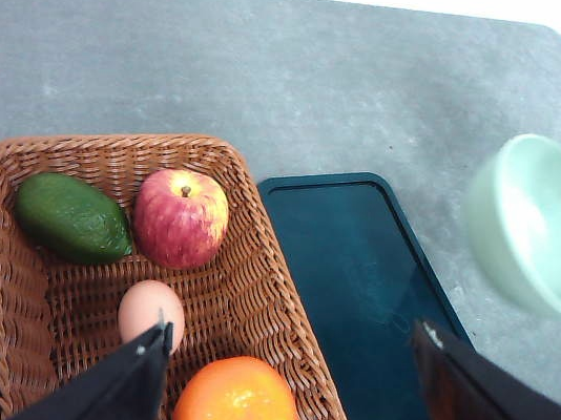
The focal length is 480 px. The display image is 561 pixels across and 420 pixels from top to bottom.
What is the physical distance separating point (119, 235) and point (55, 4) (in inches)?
13.35

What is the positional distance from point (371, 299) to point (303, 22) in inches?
17.12

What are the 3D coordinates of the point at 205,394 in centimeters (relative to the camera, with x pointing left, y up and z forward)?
(4.5, -11.2, 28.9)

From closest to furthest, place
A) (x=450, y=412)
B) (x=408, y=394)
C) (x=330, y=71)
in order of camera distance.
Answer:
(x=450, y=412)
(x=408, y=394)
(x=330, y=71)

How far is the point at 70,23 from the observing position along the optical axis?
534 millimetres

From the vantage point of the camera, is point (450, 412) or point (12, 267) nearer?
point (450, 412)

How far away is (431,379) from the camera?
0.360ft

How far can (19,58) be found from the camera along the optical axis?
0.482m

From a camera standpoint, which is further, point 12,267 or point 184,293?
point 184,293

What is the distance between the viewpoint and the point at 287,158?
0.523 metres

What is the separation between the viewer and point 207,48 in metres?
0.587

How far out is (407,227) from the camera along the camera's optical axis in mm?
513

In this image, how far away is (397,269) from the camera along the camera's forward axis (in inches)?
18.79

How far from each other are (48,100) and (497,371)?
472mm

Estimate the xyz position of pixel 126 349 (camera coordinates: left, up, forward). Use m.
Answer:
(0.035, -0.031, 0.109)

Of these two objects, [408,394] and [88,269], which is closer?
[88,269]

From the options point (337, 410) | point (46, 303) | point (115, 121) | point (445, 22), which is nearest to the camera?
point (337, 410)

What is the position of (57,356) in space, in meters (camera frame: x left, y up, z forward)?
(0.150, -0.099, 0.326)

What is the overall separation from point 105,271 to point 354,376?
21.8 cm

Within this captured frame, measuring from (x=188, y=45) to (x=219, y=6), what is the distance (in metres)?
0.103

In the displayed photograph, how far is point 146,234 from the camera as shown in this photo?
0.350 metres

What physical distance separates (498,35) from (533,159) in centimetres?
62.5

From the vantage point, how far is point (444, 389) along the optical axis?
0.335 ft
